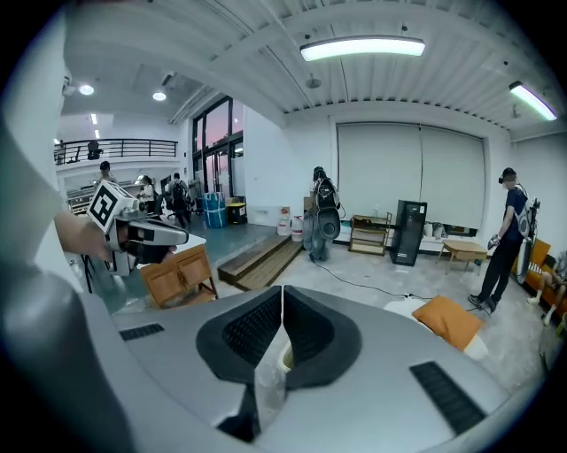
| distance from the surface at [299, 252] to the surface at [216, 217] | 7.3 feet. |
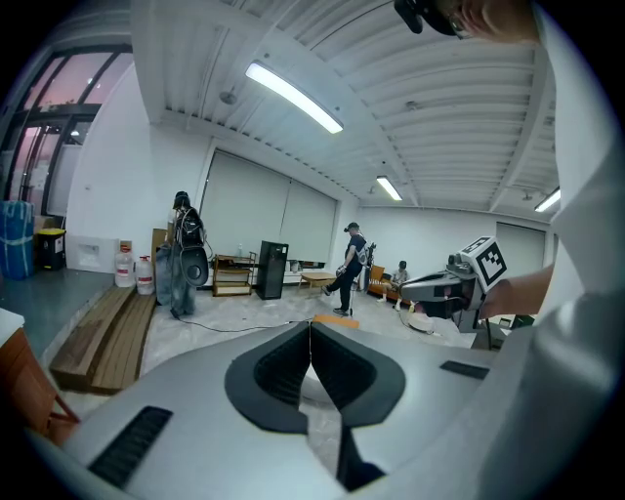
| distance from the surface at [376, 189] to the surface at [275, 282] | 11.5 feet. |
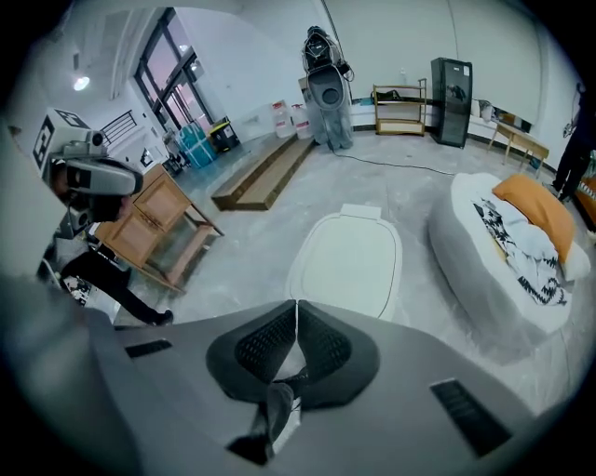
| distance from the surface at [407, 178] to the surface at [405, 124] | 4.0 feet. |
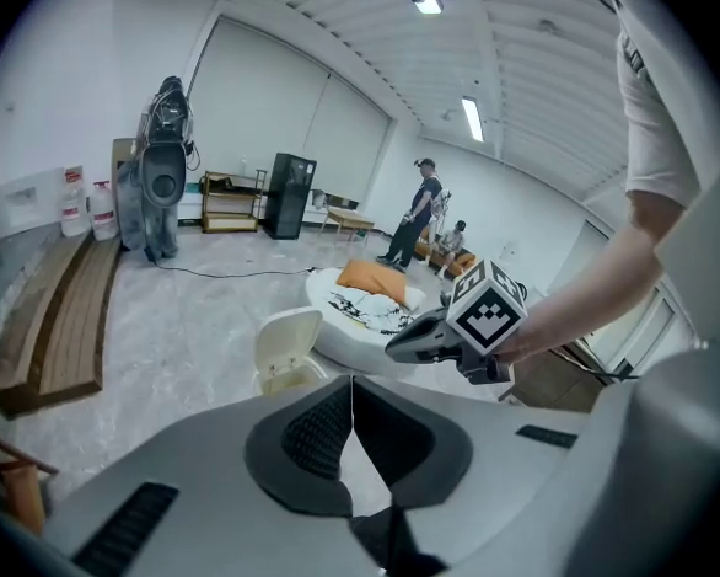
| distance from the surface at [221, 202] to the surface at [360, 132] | 8.8 feet. |
